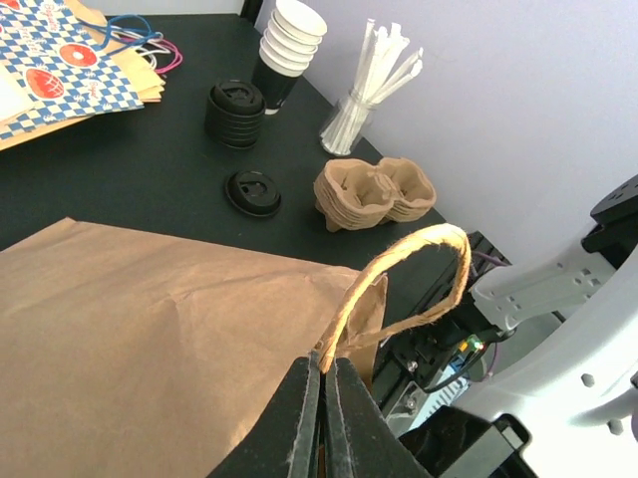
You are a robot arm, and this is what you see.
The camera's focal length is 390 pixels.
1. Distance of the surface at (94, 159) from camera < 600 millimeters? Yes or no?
Yes.
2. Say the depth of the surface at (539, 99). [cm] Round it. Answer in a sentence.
From the lens, the surface at (539, 99) is about 66 centimeters away.
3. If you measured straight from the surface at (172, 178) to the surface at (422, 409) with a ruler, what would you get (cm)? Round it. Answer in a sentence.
distance from the surface at (172, 178) to the surface at (422, 409) is roughly 46 centimeters
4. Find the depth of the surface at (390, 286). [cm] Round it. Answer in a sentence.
The surface at (390, 286) appears at a camera distance of 62 centimeters.
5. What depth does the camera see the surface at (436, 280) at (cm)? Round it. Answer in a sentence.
The z-distance from the camera to the surface at (436, 280) is 67 centimeters.
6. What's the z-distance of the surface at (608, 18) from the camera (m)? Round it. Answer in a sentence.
The camera sees the surface at (608, 18) at a depth of 0.56 meters.
